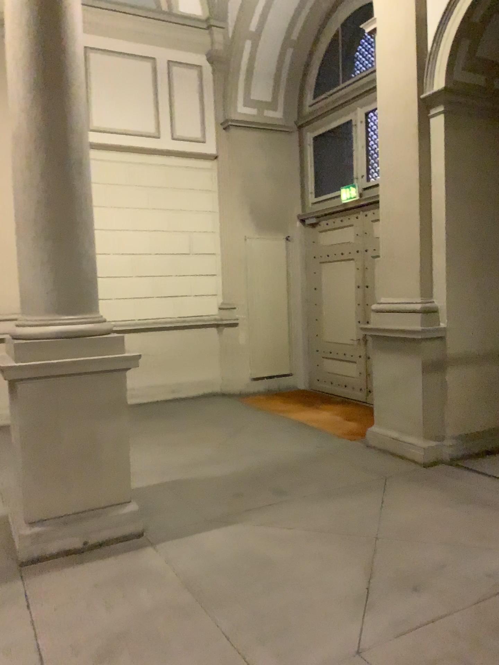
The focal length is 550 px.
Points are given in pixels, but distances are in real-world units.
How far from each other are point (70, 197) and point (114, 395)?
55.0 inches

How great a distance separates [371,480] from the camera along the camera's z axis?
4.84 m

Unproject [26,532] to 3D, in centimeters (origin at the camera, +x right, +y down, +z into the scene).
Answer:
(-146, 136, 364)

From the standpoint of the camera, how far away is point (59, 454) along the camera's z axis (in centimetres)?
373

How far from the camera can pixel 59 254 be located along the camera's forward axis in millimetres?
3775

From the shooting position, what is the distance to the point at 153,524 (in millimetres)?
4062

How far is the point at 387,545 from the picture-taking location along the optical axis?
364cm

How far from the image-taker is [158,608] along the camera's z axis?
3.03 metres

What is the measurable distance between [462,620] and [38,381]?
2830 millimetres

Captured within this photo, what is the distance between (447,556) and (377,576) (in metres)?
0.54

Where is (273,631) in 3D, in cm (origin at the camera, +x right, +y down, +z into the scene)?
(12, 155, 280)

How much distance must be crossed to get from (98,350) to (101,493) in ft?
3.29

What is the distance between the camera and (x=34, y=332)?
12.0 feet

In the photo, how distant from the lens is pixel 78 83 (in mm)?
3887

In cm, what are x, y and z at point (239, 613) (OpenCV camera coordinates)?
(-5, 154, 296)

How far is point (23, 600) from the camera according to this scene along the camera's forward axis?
3162mm

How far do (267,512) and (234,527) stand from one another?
36cm

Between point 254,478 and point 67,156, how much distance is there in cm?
307
